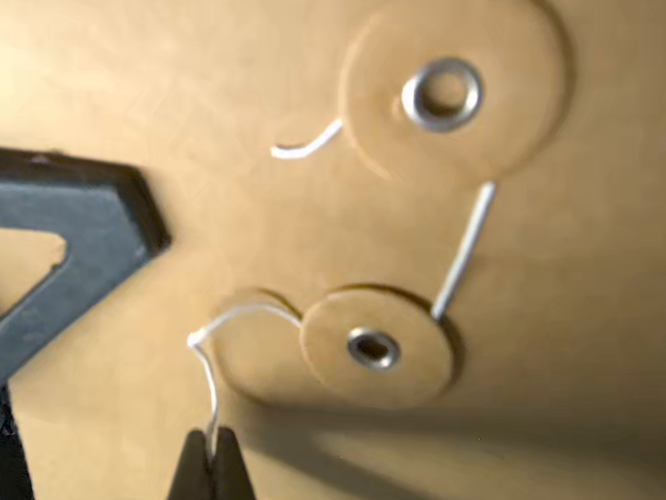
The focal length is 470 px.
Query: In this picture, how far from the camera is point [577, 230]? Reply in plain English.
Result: Around 68mm.
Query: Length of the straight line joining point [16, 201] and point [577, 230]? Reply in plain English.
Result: Estimated: 82mm.
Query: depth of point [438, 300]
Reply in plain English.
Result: 78mm or so.
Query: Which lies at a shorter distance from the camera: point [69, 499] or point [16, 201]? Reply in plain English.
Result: Closer: point [16, 201]
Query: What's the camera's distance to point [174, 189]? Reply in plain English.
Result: It's 73mm away.
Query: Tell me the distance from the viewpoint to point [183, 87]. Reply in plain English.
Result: Its depth is about 64mm.
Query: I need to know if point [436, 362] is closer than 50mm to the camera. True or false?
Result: False.
